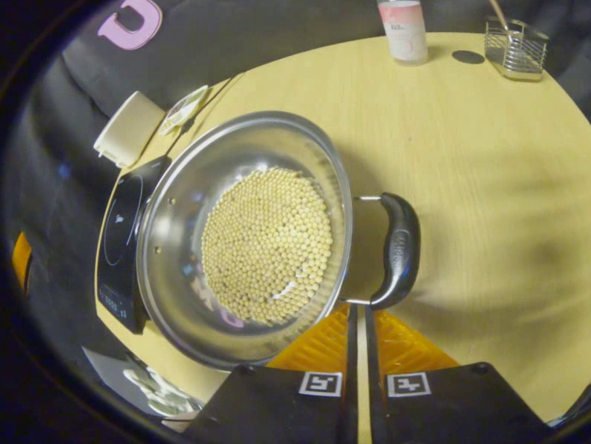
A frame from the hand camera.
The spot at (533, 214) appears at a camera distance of 0.135 m.
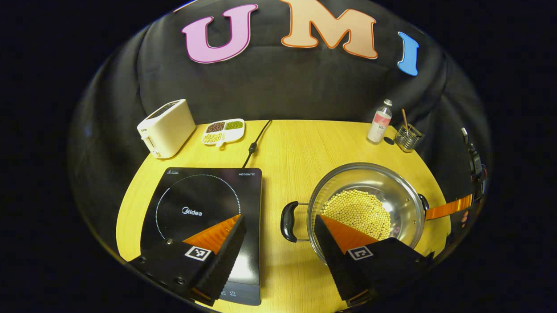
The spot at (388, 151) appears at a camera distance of 0.409 m.
